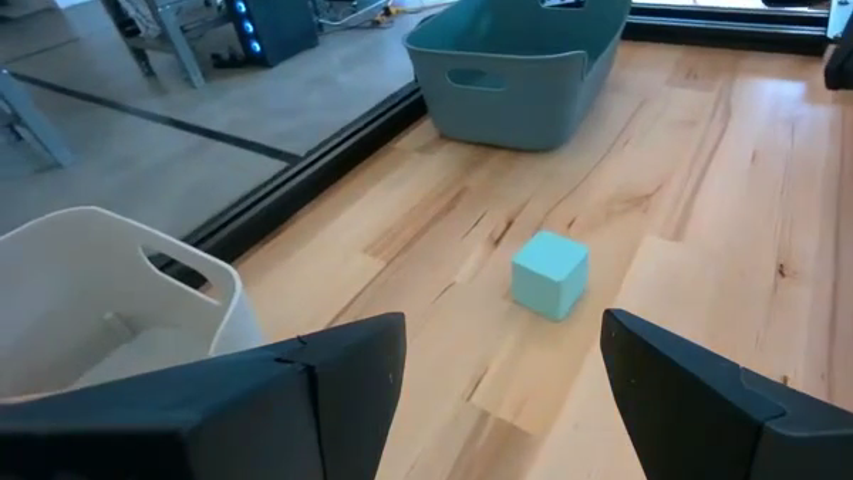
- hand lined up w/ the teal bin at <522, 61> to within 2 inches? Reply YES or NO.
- NO.
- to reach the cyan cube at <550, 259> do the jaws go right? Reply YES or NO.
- YES.
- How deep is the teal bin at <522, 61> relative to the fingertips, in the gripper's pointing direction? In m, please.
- 0.228 metres.
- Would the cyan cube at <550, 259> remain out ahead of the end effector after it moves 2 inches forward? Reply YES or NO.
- YES.
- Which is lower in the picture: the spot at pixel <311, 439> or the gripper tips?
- The spot at pixel <311, 439>.
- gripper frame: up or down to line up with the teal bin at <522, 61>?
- Up.
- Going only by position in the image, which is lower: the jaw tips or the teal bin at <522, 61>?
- The jaw tips.
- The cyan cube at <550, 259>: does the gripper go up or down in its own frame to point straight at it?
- Down.
